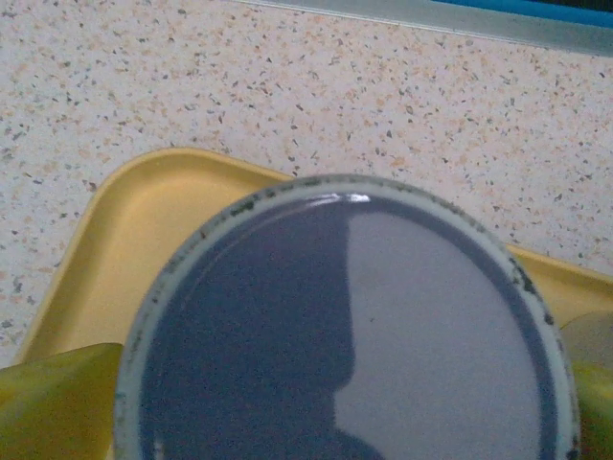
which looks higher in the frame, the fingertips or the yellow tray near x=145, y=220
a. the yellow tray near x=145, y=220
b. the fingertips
a
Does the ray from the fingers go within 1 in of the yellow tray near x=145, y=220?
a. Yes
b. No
b
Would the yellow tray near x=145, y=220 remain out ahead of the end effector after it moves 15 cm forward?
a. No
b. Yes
a
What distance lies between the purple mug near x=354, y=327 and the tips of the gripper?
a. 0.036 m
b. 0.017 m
a
